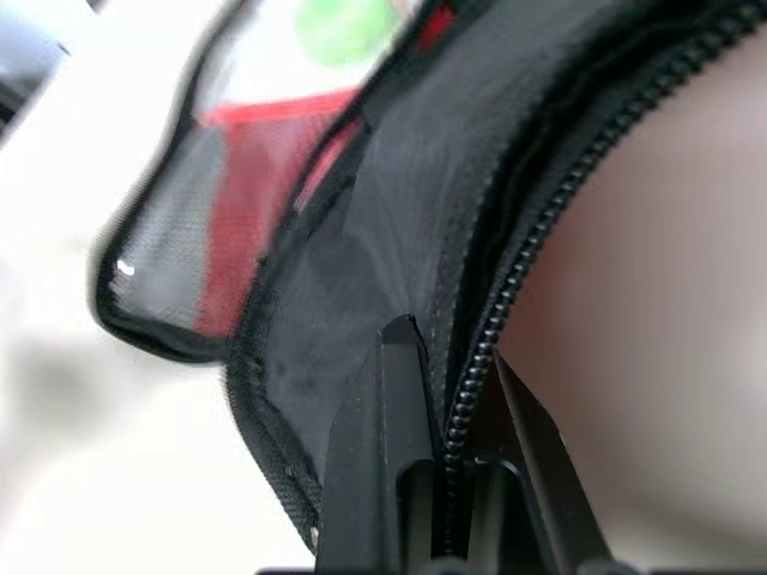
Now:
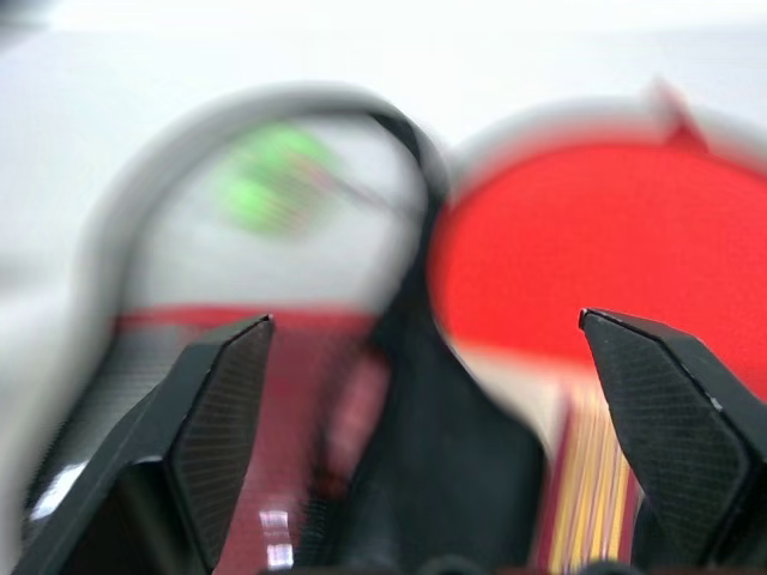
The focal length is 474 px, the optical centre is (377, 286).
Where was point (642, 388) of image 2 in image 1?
on the gripper
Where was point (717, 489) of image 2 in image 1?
on the gripper
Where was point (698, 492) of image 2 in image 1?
on the gripper
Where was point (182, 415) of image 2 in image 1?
on the gripper
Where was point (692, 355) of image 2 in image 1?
on the gripper
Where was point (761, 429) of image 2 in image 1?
on the gripper
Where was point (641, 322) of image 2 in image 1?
on the gripper
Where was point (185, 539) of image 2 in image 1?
on the gripper
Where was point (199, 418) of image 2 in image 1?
on the gripper
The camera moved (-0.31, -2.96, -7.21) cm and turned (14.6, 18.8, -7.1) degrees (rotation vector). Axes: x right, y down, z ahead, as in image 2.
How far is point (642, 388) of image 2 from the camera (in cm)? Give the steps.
Match in image 1: it moves with the camera, so can't triangulate
Estimated depth ≈ 8.3 cm
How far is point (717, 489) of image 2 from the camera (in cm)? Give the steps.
Match in image 1: it moves with the camera, so can't triangulate
Estimated depth ≈ 6.5 cm
